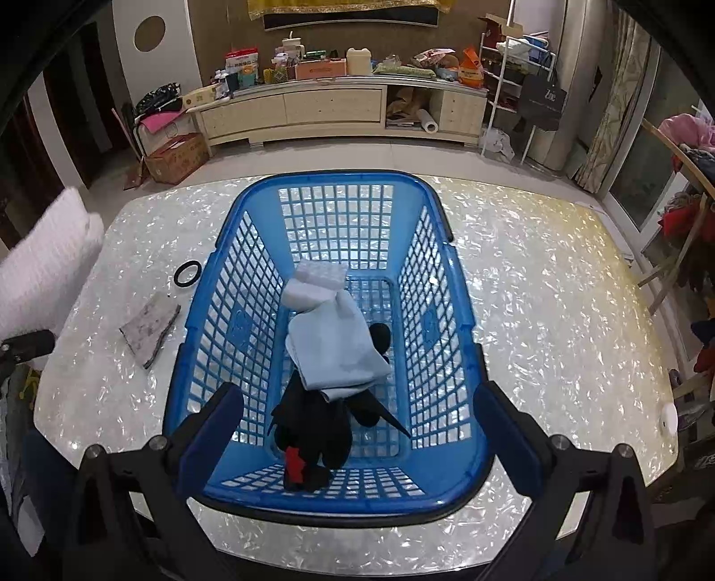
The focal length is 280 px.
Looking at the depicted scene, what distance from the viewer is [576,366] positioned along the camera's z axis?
0.874 ft

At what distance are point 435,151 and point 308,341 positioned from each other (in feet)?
4.961

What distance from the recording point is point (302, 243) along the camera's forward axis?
11.33 inches

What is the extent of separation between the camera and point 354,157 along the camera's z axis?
1.276 meters

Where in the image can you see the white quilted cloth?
(45, 264)

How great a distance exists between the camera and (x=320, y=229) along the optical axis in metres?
0.276

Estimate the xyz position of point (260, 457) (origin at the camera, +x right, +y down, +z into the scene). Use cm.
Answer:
(-8.4, 12.9, 19.4)

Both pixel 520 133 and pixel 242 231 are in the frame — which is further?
pixel 520 133

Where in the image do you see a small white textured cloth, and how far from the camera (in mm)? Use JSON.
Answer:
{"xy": [320, 275], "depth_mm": 256}

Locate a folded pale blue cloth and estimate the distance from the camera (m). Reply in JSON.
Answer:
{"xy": [335, 349], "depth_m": 0.203}

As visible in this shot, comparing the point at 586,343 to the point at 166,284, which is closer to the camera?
the point at 586,343

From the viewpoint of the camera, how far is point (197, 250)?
367mm

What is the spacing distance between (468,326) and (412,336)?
0.102 m

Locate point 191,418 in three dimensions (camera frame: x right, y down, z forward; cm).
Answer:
(-5.7, 3.8, 7.4)

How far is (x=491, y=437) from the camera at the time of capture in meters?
0.085

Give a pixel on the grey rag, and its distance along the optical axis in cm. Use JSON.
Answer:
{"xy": [150, 329], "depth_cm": 28.4}

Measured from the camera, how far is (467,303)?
0.159m

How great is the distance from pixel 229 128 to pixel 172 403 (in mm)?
1702

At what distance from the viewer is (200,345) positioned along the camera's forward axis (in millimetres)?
153

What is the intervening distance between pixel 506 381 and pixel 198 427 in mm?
285

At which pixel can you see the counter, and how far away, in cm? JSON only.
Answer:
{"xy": [559, 322], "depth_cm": 30.1}

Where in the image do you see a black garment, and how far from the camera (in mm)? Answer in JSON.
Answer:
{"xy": [317, 434], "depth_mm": 167}
